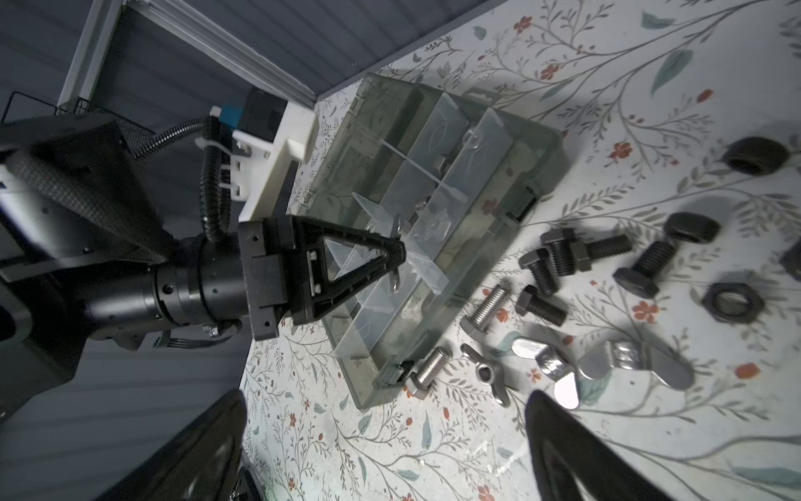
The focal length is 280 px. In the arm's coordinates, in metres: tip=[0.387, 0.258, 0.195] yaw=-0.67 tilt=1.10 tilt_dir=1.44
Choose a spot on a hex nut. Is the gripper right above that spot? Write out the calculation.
Hex nut: at (688, 226)
Spot straight below the gripper: (552, 385)
Error right in the picture ≈ 0.100 m
Error up in the picture ≈ 0.083 m
Picture right, in the arm's axes = (cos(yaw), sin(yaw)) = (cos(-0.67), sin(-0.67)) = (0.784, -0.621)
Picture up, in the arm's axes = (-sin(yaw), cos(yaw)) = (0.621, 0.784)
Move = error right · picture right + error up · picture up = 0.100 · (0.784, -0.621) + 0.083 · (0.621, 0.784) = (0.130, 0.003) m
Target = tip + move = (0.387, 0.258) + (0.130, 0.003) = (0.517, 0.261) m
Distance to move = √(0.130² + 0.003²) = 0.130 m
Lined up (within 0.02 m)? 0.130 ≥ 0.02, so no
